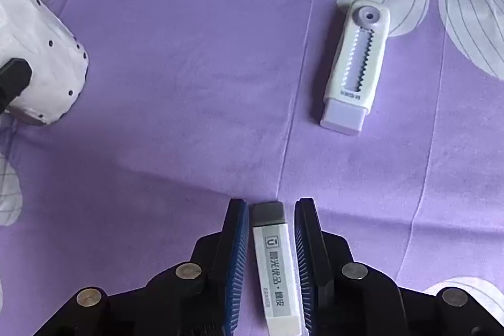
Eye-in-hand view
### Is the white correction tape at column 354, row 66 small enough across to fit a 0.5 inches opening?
nope

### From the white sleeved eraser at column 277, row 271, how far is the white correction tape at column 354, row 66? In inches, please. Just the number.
4.2

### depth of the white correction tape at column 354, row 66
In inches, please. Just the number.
6.3

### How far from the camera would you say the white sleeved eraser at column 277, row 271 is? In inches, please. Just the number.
5.4

